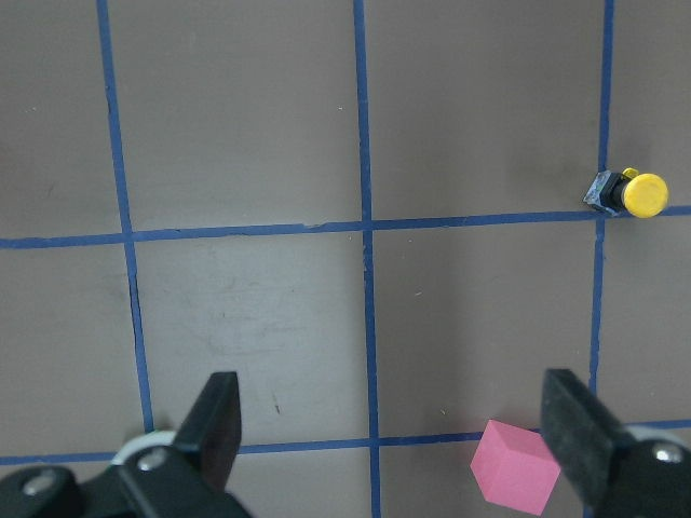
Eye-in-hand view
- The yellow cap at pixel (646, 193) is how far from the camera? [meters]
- The depth is 0.434 m.
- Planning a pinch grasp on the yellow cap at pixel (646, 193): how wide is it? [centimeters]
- roughly 3.8 cm
